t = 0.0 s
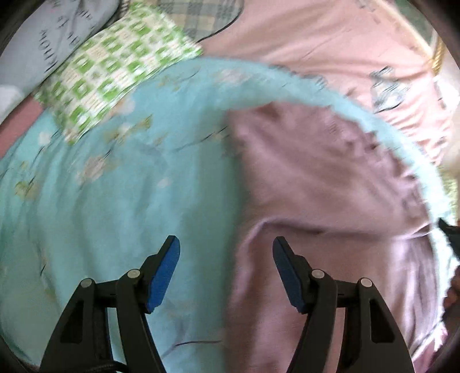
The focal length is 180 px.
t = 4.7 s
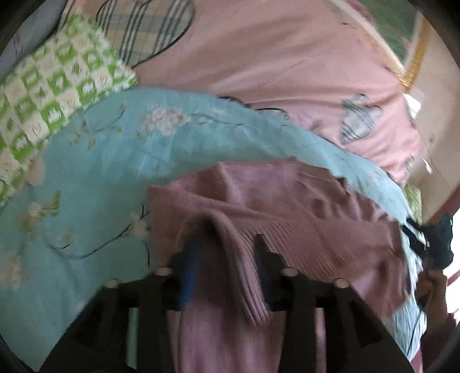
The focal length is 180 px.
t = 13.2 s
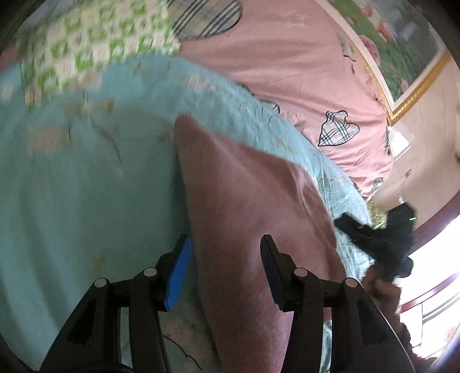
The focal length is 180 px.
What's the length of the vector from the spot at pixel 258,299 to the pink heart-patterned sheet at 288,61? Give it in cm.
54.3 centimetres.
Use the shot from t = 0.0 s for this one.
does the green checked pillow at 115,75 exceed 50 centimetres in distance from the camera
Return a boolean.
False
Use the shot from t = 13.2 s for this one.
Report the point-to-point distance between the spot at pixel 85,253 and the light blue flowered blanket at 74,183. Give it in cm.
7.6 centimetres.
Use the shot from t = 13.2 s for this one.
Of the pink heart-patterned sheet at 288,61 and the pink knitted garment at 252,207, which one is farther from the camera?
The pink heart-patterned sheet.
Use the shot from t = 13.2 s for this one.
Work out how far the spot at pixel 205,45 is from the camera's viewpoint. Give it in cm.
34.2 centimetres.
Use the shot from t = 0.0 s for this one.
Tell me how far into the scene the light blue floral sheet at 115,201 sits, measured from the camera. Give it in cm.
17.4 centimetres.
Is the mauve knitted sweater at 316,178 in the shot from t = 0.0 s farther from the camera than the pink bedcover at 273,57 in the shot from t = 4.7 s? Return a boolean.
False
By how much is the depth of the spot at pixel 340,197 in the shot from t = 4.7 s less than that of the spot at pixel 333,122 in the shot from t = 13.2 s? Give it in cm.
28.9 centimetres.
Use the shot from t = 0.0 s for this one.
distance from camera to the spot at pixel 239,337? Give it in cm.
11.6 centimetres.
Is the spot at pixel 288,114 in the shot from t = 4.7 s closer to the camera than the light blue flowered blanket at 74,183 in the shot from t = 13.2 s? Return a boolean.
False
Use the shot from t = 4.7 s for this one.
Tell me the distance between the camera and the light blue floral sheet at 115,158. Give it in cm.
18.9 centimetres.
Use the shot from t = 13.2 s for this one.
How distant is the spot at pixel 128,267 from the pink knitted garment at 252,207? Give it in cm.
13.9 centimetres.
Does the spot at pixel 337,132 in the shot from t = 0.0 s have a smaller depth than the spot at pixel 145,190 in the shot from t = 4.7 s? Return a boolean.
False
